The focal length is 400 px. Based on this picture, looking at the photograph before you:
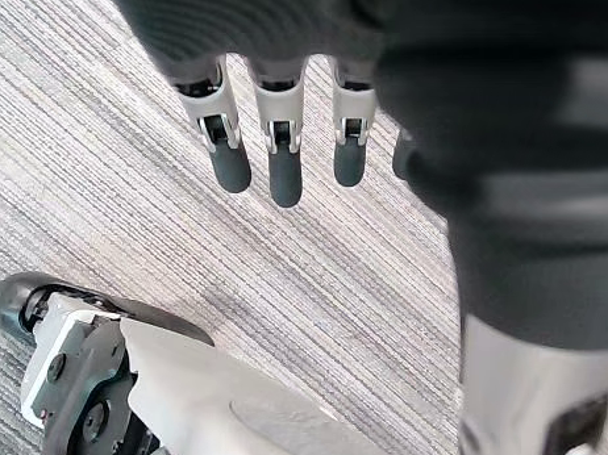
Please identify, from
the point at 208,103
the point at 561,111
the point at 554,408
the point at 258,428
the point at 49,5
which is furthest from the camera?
the point at 49,5

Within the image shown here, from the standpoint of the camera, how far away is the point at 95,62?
462 millimetres

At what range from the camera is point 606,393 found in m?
0.068

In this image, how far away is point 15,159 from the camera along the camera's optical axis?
414 millimetres

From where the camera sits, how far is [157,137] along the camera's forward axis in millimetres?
464

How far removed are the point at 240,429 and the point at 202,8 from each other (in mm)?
87

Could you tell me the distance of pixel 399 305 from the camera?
49.1 centimetres

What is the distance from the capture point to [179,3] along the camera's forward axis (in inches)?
2.78

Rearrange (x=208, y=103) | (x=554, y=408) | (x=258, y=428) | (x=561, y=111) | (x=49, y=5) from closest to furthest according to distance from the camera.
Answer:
(x=561, y=111) → (x=554, y=408) → (x=258, y=428) → (x=208, y=103) → (x=49, y=5)

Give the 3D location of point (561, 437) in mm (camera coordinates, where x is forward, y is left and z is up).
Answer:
(71, -48, -39)

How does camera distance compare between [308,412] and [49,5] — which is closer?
[308,412]

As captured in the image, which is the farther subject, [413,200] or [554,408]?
[413,200]

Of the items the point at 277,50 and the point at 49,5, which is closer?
the point at 277,50

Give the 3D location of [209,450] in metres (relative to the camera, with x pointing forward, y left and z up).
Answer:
(0.086, 0.021, -0.051)

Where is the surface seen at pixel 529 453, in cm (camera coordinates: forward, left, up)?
(7.4, -4.4, -4.4)

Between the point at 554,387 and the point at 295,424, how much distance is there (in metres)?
0.061

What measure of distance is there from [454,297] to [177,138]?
405 mm

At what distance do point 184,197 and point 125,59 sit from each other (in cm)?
17.9

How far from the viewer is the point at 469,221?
6.0 cm

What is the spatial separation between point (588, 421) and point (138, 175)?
0.453 m

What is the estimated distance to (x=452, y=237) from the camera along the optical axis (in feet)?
0.220

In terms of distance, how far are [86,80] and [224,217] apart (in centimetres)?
21.5

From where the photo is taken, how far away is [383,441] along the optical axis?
0.433m
